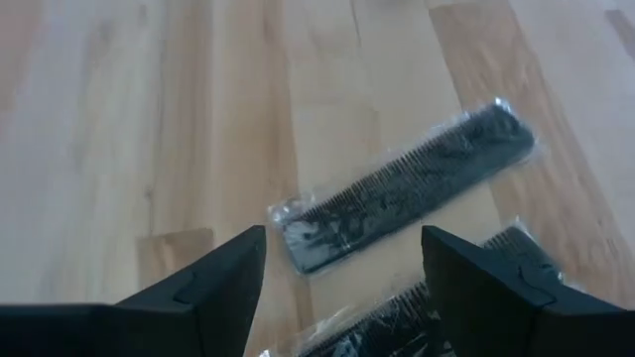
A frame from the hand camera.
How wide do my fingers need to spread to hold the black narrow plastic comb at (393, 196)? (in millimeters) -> My estimate is 30 mm.
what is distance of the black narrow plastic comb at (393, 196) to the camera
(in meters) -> Around 0.151 m.
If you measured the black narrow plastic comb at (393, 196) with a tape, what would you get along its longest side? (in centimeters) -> Best guess, 12.9 cm.
